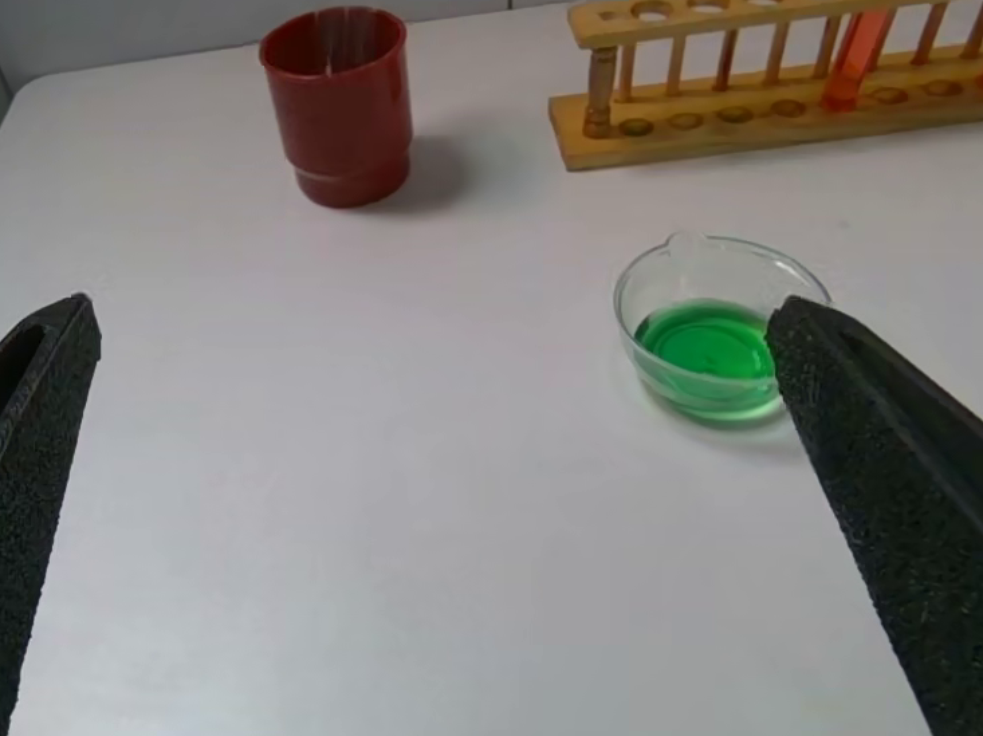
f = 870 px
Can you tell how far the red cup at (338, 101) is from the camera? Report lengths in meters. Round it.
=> 0.46 m
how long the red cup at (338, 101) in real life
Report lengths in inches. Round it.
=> 5 in
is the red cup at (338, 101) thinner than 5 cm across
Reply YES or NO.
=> NO
